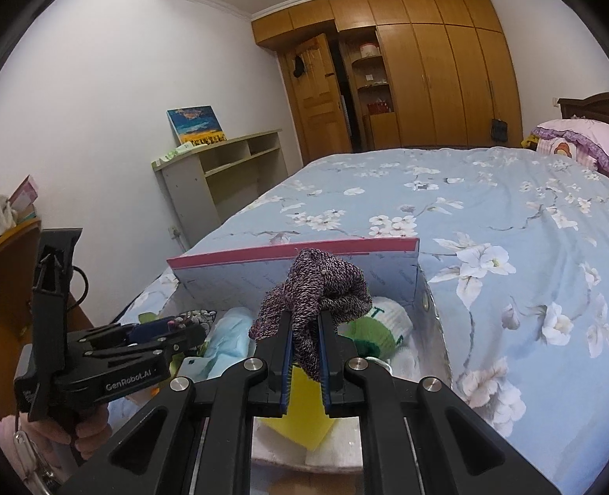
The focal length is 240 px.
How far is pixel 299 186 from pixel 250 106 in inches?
81.22

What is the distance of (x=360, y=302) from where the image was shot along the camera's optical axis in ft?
0.438

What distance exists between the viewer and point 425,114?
6.999 feet

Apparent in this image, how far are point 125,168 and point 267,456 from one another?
5.119 ft

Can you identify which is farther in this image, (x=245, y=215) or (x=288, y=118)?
(x=288, y=118)

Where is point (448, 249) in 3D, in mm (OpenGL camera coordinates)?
(187, -2, -275)

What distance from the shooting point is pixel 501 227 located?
31.7 centimetres

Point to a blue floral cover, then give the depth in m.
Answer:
(483, 212), 0.376 m

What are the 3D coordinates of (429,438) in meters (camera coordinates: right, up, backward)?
(0.035, -0.052, -0.044)

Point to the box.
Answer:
(291, 249)

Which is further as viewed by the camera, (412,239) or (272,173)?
(272,173)

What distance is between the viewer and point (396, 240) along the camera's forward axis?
0.594 feet

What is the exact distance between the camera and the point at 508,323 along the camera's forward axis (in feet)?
0.498

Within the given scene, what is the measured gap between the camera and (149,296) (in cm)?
36.1

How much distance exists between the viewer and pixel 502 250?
0.256m

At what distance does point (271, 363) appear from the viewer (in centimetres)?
7.6

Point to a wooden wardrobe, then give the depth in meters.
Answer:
(436, 72), 1.808 meters

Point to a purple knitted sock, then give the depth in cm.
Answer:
[323, 290], 12.7 cm

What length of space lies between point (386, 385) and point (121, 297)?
5.030 ft

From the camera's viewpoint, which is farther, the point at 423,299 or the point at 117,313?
the point at 117,313

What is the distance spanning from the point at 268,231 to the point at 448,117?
269.1 cm
